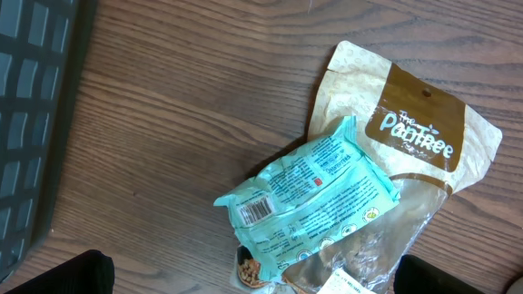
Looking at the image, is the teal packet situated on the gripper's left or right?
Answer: right
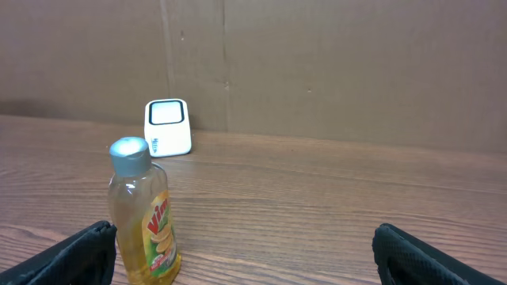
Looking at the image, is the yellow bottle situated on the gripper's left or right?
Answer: left
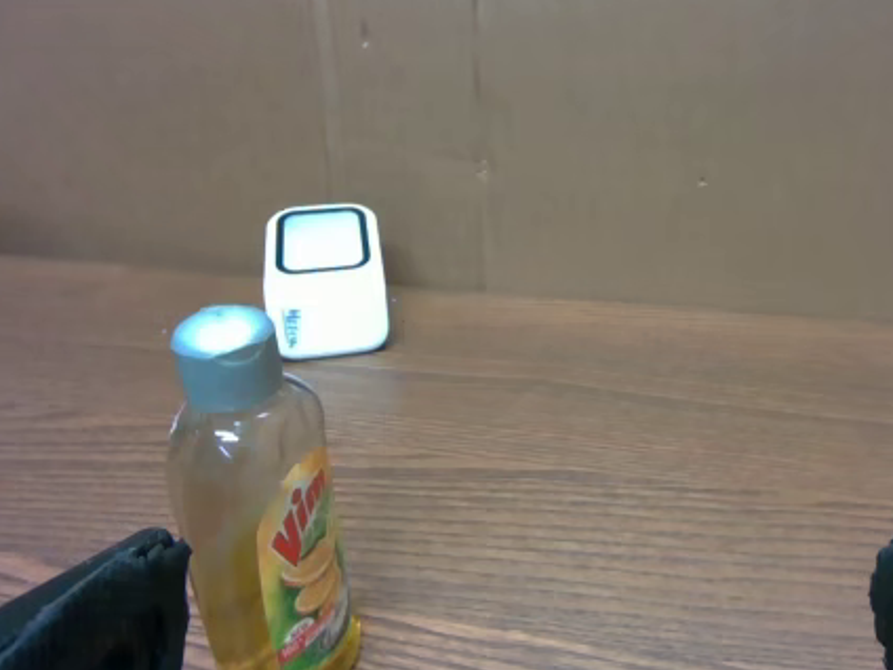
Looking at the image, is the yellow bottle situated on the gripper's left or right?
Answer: left
